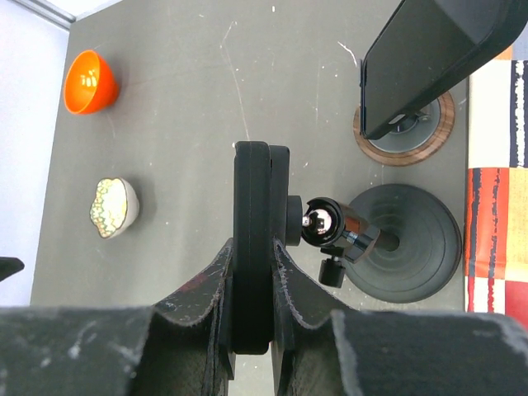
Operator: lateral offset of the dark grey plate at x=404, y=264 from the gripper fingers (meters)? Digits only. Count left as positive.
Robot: -0.132
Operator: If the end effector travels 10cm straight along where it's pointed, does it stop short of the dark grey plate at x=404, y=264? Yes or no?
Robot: no
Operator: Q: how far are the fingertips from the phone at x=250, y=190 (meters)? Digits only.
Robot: 0.043
